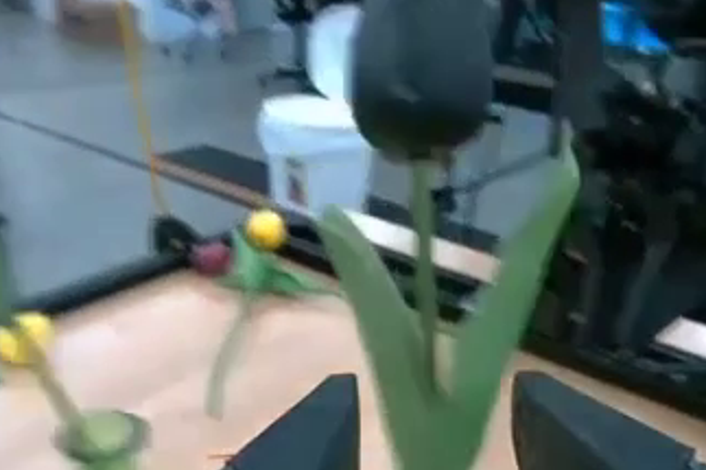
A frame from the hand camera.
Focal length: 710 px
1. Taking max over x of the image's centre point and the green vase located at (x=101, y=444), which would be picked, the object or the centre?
The centre
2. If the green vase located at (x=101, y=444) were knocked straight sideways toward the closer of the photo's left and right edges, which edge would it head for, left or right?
Left
